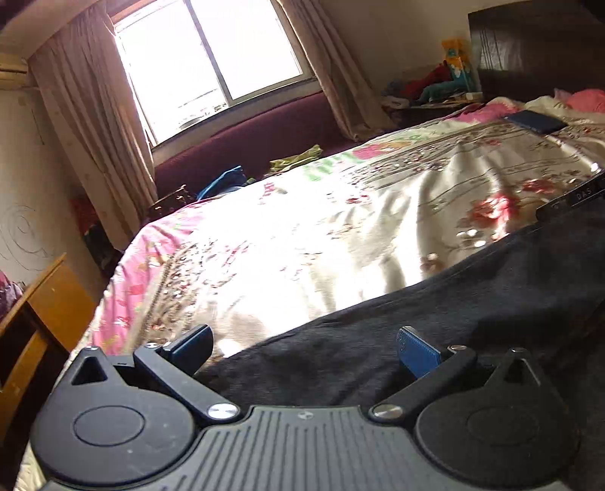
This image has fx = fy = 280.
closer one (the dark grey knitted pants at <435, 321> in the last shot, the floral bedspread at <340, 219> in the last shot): The dark grey knitted pants
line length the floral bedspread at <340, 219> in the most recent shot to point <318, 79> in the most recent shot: 169.6 cm
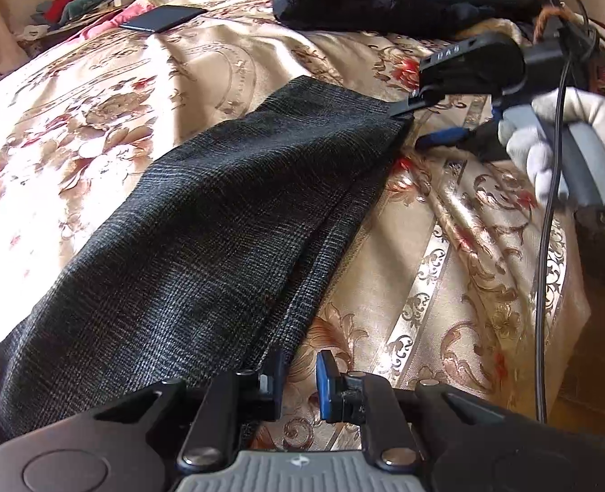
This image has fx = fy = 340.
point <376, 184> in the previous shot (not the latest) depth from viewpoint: 60.0 cm
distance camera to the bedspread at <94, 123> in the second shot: 33.0 cm
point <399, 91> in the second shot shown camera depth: 41.2 cm
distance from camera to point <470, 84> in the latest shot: 22.6 cm
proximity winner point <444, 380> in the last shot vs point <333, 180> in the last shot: Point <444, 380> in the last shot
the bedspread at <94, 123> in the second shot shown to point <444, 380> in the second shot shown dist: 43.1 cm
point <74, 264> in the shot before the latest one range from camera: 152.6 cm
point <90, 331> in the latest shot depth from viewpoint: 16.2 cm
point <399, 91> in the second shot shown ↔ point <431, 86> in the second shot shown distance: 19.3 cm
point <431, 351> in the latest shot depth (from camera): 17.1 cm
